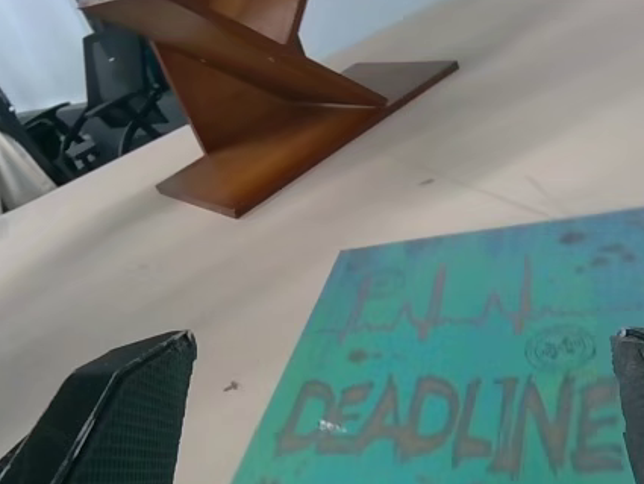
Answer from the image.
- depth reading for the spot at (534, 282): 24.6 cm
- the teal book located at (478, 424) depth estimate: 19.7 cm
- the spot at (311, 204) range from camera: 46.7 cm
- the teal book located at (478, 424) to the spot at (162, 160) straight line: 60.7 cm
